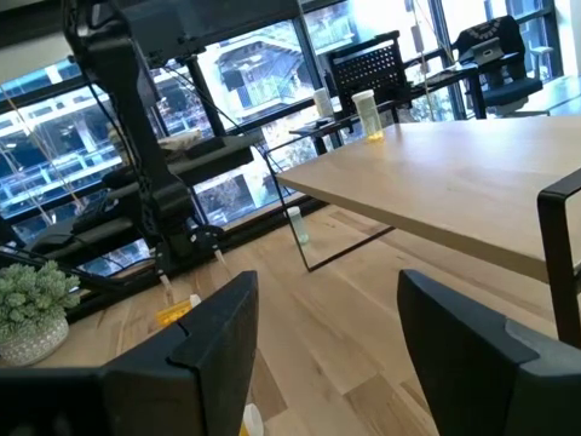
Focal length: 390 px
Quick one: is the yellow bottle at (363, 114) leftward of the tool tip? no
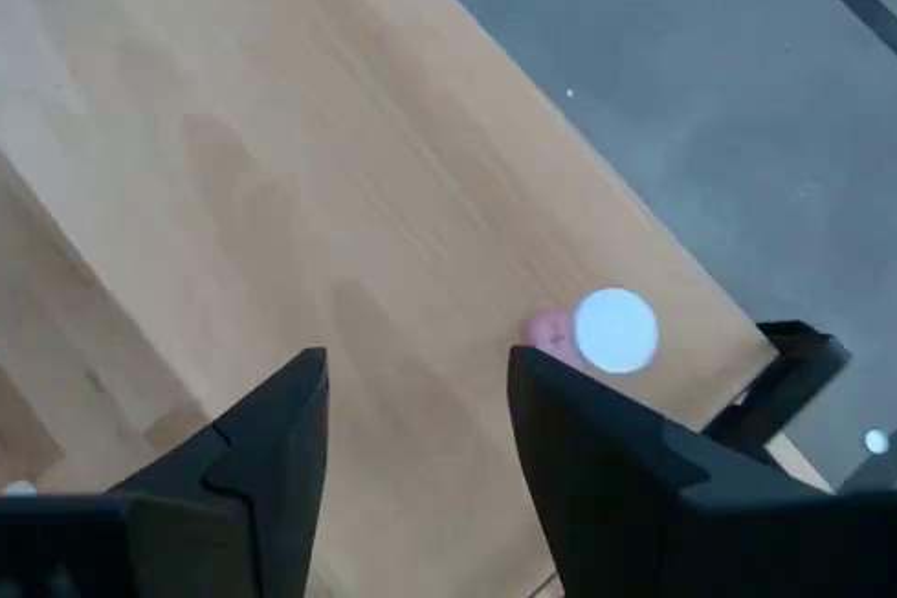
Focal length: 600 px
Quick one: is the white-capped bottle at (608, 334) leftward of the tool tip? no
